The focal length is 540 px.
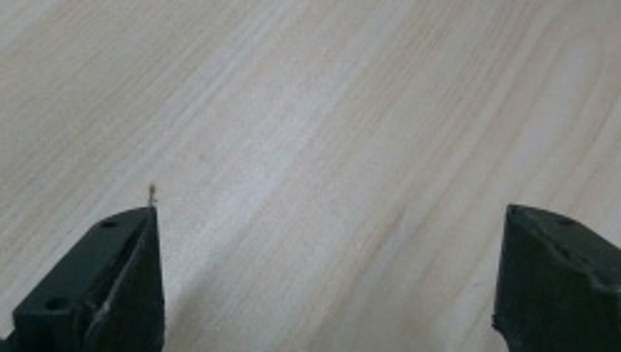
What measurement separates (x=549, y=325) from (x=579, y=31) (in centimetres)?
10.9

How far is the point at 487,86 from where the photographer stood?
0.487 feet

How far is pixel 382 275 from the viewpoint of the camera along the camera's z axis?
123 millimetres

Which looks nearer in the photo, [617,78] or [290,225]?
[290,225]

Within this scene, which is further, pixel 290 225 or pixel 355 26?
pixel 355 26

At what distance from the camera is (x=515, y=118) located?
0.145 meters

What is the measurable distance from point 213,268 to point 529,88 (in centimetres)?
9.7

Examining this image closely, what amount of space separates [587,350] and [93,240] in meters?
0.071

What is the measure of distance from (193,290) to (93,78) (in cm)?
6.3

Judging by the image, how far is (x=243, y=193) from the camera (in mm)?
129

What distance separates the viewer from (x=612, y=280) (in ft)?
0.226

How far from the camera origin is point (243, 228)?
0.410 ft

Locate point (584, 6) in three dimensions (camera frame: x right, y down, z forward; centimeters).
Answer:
(8.0, -5.0, 16.4)

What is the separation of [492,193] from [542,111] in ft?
0.097

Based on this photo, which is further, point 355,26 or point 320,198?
point 355,26

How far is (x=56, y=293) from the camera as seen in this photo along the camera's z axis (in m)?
0.065

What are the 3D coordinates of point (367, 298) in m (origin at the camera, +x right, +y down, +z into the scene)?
(0.013, 0.027, 0.121)

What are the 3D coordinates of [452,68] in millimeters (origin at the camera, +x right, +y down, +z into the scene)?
(38, -29, 150)

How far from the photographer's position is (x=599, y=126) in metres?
0.146

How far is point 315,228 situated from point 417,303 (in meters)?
0.029

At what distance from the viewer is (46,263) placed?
0.385 feet
